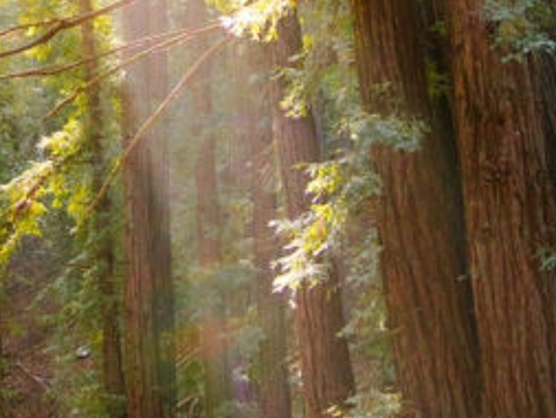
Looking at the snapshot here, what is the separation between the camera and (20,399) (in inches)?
914

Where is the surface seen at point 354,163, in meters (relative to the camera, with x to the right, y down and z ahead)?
(0.60, -0.37, 8.99)

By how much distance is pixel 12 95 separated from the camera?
20133 millimetres

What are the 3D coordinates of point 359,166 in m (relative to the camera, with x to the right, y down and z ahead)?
(0.64, -0.35, 9.02)

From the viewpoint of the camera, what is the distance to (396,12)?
31.1 ft

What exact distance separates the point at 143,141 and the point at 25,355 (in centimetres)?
1244

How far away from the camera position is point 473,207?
8.69m

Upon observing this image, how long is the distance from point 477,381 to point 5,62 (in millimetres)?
13775

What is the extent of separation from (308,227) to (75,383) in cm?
1014

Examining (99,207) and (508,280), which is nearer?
(508,280)

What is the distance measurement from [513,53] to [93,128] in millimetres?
7225

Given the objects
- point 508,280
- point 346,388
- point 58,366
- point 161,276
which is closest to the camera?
point 508,280

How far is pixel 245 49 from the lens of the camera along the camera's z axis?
13.6m

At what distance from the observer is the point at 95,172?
1440 cm

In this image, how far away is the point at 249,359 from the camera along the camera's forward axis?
1728cm

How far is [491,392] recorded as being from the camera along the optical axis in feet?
28.0

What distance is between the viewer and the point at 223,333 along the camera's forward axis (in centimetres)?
1566

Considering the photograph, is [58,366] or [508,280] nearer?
[508,280]

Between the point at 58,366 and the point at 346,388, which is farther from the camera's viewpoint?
the point at 58,366

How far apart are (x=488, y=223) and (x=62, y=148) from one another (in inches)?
254

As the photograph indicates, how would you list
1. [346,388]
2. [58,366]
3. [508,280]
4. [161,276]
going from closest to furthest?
[508,280] < [346,388] < [161,276] < [58,366]

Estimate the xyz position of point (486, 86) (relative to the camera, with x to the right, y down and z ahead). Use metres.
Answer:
(1.58, -0.94, 8.72)

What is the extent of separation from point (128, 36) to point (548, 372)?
8963 millimetres
